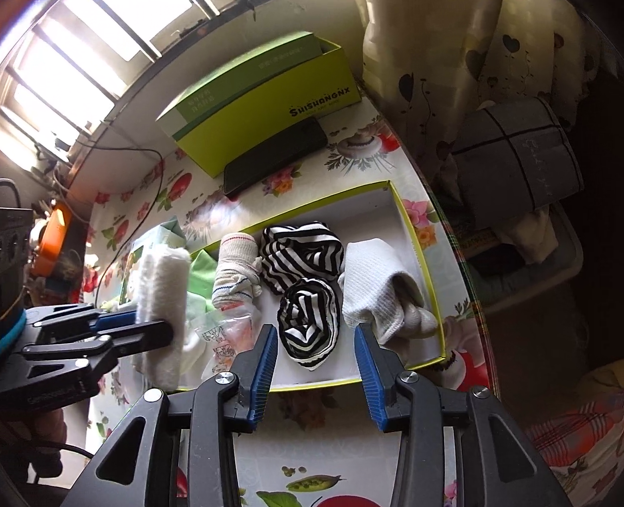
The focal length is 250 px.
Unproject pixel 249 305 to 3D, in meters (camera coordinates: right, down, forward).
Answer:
(-0.055, 0.045, 0.207)

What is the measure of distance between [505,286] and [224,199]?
0.560 m

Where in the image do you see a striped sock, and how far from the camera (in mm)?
(310,315), 188 mm

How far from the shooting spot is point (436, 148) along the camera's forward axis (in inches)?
13.04

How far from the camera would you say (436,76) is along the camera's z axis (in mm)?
254

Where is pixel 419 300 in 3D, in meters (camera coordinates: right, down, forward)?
(0.074, 0.032, 0.155)

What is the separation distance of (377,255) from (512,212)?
1.320ft

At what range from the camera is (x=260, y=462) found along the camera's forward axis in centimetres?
17.1

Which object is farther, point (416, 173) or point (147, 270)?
point (416, 173)

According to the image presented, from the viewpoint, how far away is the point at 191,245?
1.079 feet

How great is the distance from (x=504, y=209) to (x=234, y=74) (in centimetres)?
50.2

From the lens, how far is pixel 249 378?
7.8 cm

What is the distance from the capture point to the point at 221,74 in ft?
0.780

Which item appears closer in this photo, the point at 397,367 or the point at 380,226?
the point at 397,367

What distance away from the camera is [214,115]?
0.285 metres

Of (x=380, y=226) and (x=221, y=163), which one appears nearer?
(x=380, y=226)

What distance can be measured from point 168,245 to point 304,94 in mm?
280

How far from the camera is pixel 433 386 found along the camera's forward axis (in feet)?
0.222
